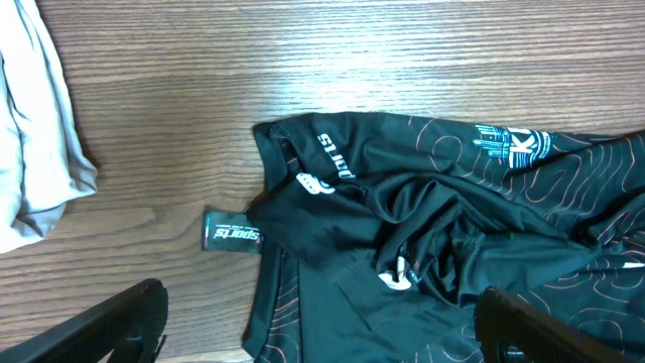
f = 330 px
To get to the small dark tag in this view, which way must the cloth at pixel (47,172) slide, left or right?
Answer:
Right
In the image, is the small dark tag down or up with respect to the cloth at pixel (47,172)?
Answer:
Down
In terms of width, is the small dark tag larger than 60 mm?
Answer:
No
